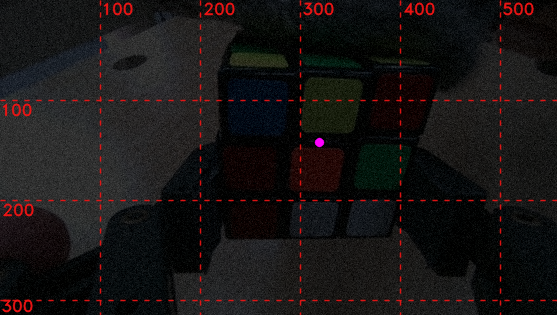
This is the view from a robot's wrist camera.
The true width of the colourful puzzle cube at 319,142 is 6 centimetres.
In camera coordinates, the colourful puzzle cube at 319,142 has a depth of 8 centimetres.
